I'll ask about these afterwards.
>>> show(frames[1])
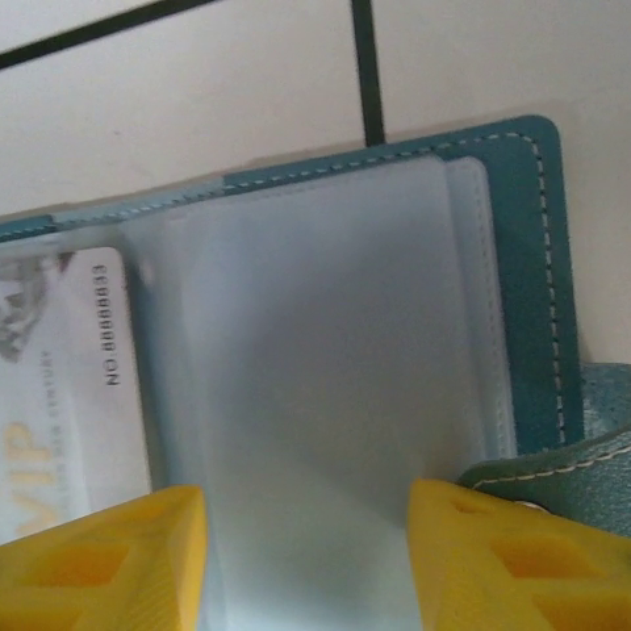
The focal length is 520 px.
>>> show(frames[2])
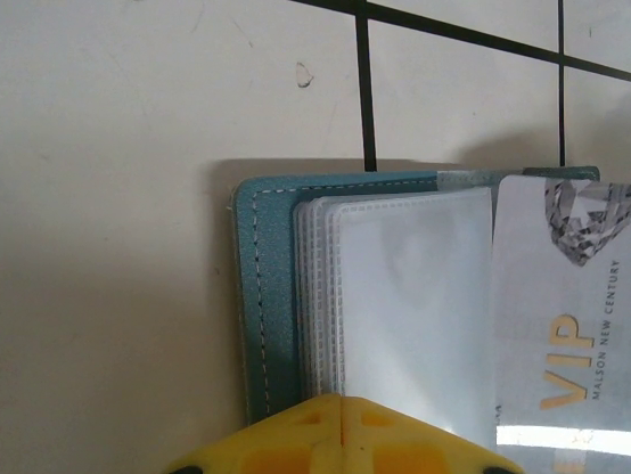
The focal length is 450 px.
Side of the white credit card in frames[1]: left.
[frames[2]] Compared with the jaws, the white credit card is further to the right in the image.
